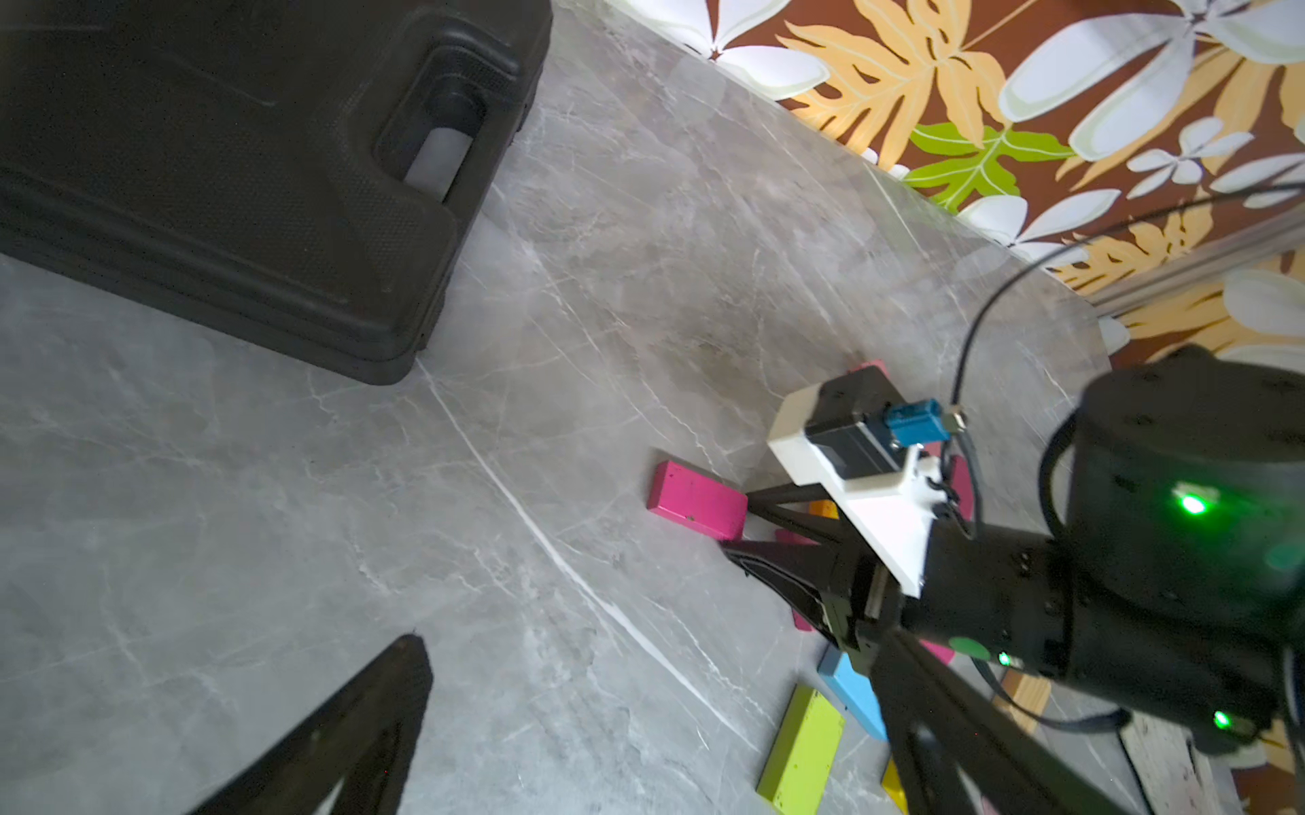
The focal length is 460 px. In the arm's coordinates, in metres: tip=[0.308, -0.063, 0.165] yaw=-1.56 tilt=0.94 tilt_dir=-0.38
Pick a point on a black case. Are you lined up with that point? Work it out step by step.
Black case: pixel (215, 131)
Where the gripper would land, going straight down: (504, 623)
Offset right in the image ≈ -0.134 m
Offset up in the image ≈ 0.159 m
Image right, in the arm's axes = (cos(yaw), sin(yaw)) = (cos(-1.56), sin(-1.56)) = (0.011, -1.000)
Image up, in the arm's axes = (-sin(yaw), cos(yaw)) = (1.000, 0.011)
Move = offset right × image right + offset up × image up = -0.134 × (0.011, -1.000) + 0.159 × (1.000, 0.011) = (0.158, 0.136) m
Target = tip + move = (0.308, -0.063) + (0.158, 0.136) = (0.466, 0.073) m
Distance to move = √(0.158² + 0.136²) = 0.208 m
Lined up (within 0.02 m)? 0.208 ≥ 0.02, so no
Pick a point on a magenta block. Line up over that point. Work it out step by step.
Magenta block: pixel (690, 499)
Where the gripper would land, going straight down: (504, 623)
Offset right in the image ≈ 0.098 m
Offset up in the image ≈ 0.061 m
Image right, in the arm's axes = (cos(yaw), sin(yaw)) = (cos(-1.56), sin(-1.56)) = (0.011, -1.000)
Image up, in the arm's axes = (-sin(yaw), cos(yaw)) = (1.000, 0.011)
Move = offset right × image right + offset up × image up = 0.098 × (0.011, -1.000) + 0.061 × (1.000, 0.011) = (0.062, -0.097) m
Target = tip + move = (0.308, -0.063) + (0.062, -0.097) = (0.370, -0.160) m
Distance to move = √(0.062² + (-0.097)²) = 0.115 m
Lined up before the move (within 0.02 m)? 0.115 ≥ 0.02, so no
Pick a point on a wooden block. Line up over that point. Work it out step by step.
Wooden block: pixel (795, 776)
Where the gripper would land, going straight down: (504, 623)
Offset right in the image ≈ 0.162 m
Offset up in the image ≈ -0.076 m
Image right, in the arm's axes = (cos(yaw), sin(yaw)) = (cos(-1.56), sin(-1.56)) = (0.011, -1.000)
Image up, in the arm's axes = (-sin(yaw), cos(yaw)) = (1.000, 0.011)
Move = offset right × image right + offset up × image up = 0.162 × (0.011, -1.000) + (-0.076) × (1.000, 0.011) = (-0.074, -0.163) m
Target = tip + move = (0.308, -0.063) + (-0.074, -0.163) = (0.234, -0.226) m
Distance to move = √((-0.074)² + (-0.163)²) = 0.179 m
Lined up before the move (within 0.02 m)? 0.179 ≥ 0.02, so no
